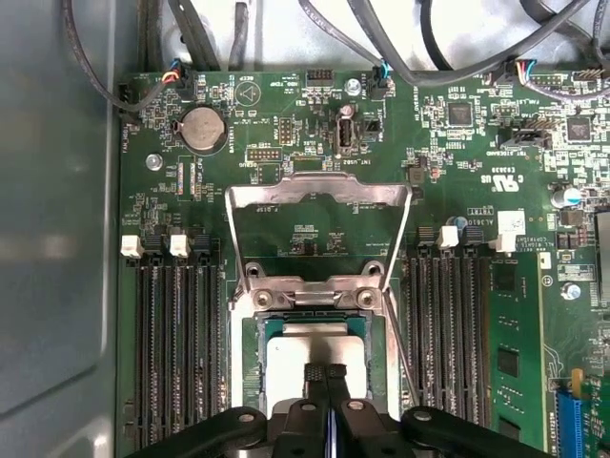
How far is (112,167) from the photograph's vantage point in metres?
0.173

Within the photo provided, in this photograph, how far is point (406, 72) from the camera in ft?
0.528

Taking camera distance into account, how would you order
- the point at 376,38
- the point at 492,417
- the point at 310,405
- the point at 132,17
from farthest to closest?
the point at 132,17, the point at 492,417, the point at 376,38, the point at 310,405

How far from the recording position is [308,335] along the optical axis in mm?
167

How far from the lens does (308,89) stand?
18.2cm

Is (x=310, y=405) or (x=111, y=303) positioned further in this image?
(x=111, y=303)

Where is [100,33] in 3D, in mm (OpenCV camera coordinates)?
(-89, -88, 165)

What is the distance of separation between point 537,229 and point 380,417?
4.95 inches

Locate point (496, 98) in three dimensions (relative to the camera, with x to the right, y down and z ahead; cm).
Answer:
(9.4, -6.5, 18.3)

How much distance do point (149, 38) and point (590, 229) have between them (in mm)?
240

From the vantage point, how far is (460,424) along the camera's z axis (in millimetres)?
103

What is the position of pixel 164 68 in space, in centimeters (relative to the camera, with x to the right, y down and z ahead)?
(-7.3, -8.7, 19.8)

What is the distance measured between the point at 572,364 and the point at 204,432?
169 millimetres

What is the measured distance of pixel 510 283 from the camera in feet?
0.508

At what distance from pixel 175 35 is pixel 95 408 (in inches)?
7.19

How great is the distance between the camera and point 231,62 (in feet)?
0.639

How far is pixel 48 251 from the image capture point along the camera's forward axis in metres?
0.130

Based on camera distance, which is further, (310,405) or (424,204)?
(424,204)

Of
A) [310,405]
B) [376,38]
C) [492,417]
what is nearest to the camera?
[310,405]

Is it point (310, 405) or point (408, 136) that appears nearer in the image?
point (310, 405)

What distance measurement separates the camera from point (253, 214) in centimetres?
17.6

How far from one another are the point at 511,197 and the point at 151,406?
19.3cm

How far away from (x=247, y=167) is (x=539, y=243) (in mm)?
143
